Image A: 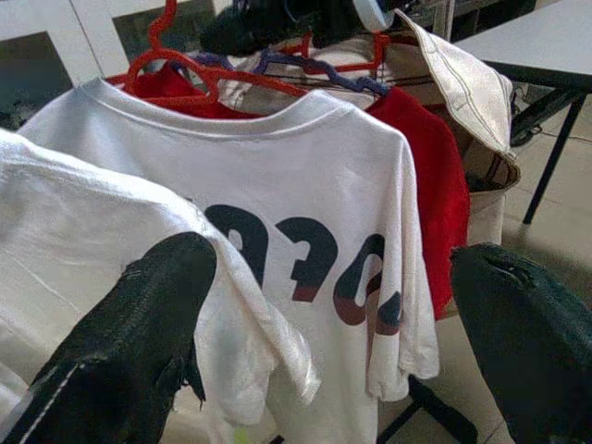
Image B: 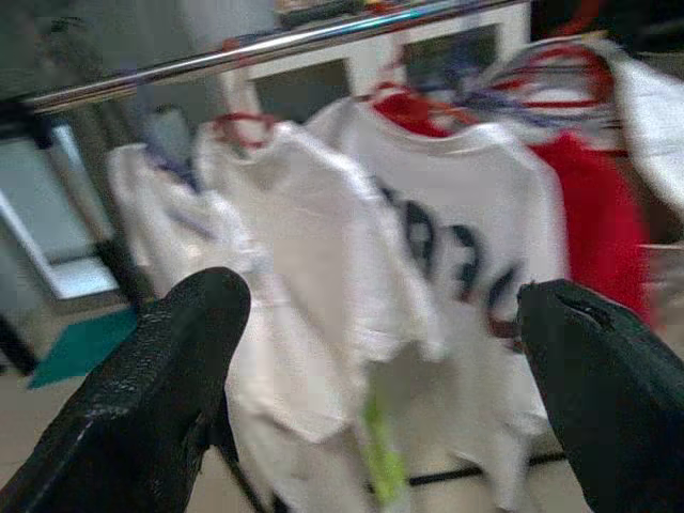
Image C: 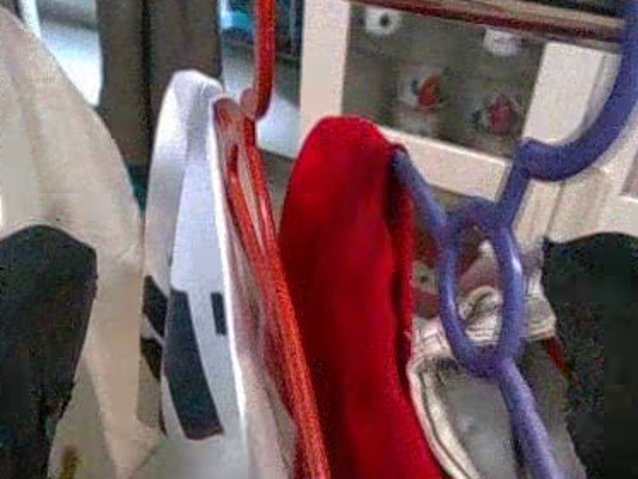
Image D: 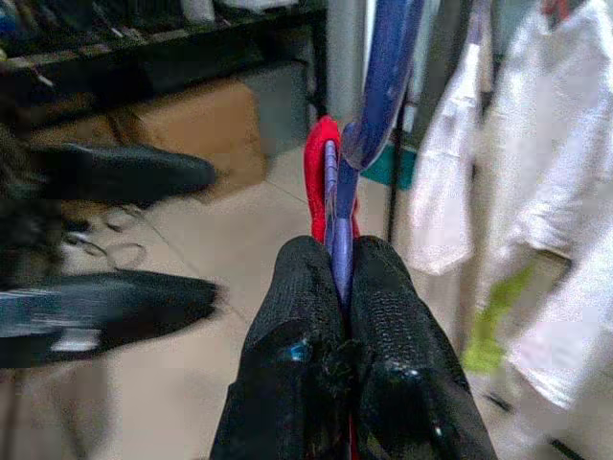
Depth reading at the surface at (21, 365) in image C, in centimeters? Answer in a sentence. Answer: It's about 7.3 centimetres away.
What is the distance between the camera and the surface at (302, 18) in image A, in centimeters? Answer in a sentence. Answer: It's 22.9 centimetres away.
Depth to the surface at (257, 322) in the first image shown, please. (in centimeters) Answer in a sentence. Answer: I'd say 23.9 centimetres.
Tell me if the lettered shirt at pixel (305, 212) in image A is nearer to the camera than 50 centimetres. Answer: Yep.
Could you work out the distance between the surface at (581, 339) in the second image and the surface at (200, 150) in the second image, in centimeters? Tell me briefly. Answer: About 46.8 centimetres apart.
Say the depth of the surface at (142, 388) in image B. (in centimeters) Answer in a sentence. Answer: I'd say 6.1 centimetres.
